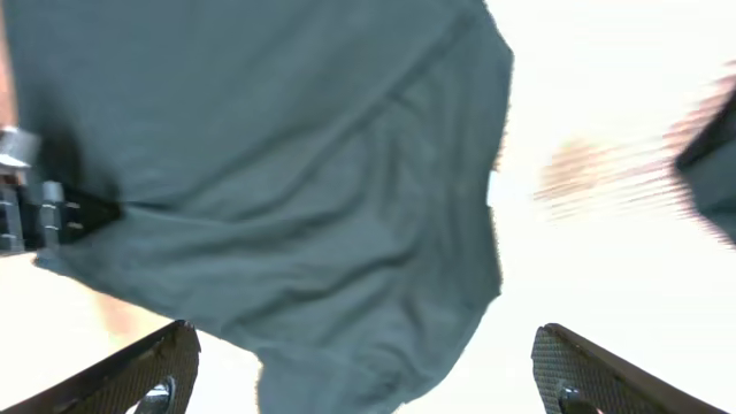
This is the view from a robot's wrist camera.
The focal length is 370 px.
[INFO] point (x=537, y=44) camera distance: 0.24 m
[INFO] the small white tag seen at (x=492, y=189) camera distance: 0.28 m
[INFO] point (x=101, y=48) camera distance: 0.38 m
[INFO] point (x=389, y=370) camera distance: 0.36 m
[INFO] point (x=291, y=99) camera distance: 0.32 m
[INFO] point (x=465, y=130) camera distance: 0.27 m
